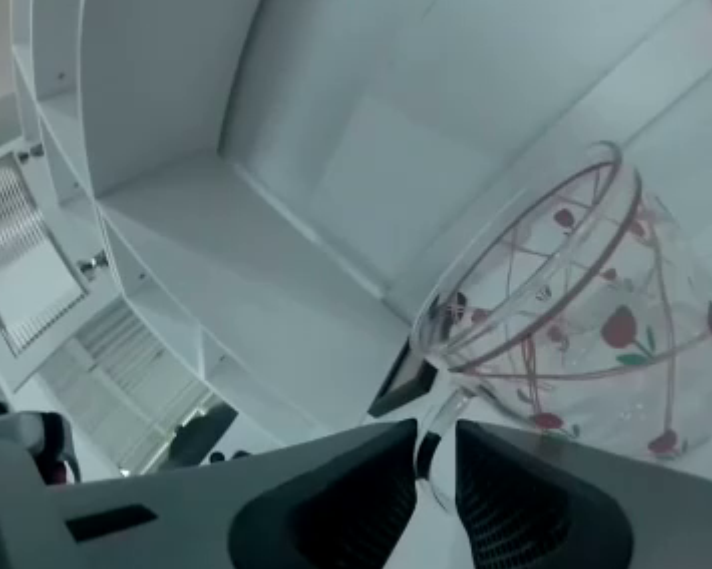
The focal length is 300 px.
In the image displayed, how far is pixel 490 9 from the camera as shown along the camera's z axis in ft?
0.717

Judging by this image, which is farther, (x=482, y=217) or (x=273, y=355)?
(x=273, y=355)

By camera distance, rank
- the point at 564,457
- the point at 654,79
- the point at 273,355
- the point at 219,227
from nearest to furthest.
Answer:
the point at 564,457, the point at 654,79, the point at 273,355, the point at 219,227

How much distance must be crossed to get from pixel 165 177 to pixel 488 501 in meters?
0.583

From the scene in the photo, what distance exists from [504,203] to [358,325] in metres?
0.291

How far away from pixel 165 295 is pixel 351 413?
487 millimetres

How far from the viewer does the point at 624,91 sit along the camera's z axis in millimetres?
179

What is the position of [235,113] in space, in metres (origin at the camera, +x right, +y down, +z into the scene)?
(-0.220, -0.290, 0.492)

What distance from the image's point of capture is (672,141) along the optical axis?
15.1 cm

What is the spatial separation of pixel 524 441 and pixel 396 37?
397mm

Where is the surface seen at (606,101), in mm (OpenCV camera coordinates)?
(226, -179, 194)

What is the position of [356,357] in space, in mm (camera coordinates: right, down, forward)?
(-2, 110, 457)

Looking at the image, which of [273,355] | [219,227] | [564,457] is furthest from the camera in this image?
[219,227]

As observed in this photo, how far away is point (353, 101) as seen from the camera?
36.8cm

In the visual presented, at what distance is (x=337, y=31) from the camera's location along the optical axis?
32.3 cm

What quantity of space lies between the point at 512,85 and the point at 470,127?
2.63 inches

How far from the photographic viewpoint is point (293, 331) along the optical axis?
0.440 m

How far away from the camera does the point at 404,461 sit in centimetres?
9.5

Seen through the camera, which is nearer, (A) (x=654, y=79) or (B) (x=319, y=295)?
(A) (x=654, y=79)

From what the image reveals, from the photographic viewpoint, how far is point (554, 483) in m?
0.053

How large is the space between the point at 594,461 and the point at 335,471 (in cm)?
6.9

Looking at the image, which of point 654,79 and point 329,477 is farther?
point 654,79

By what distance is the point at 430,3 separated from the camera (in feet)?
0.814
